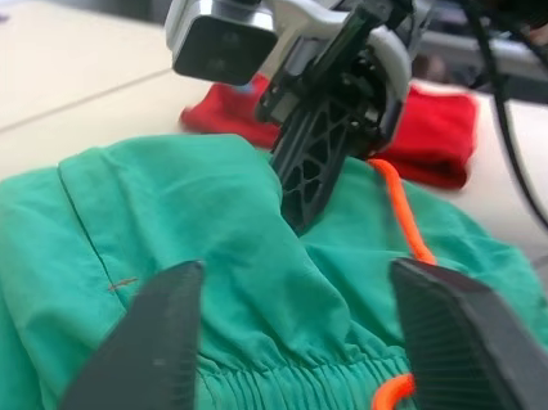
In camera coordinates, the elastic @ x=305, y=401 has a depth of 13.6 centimeters.
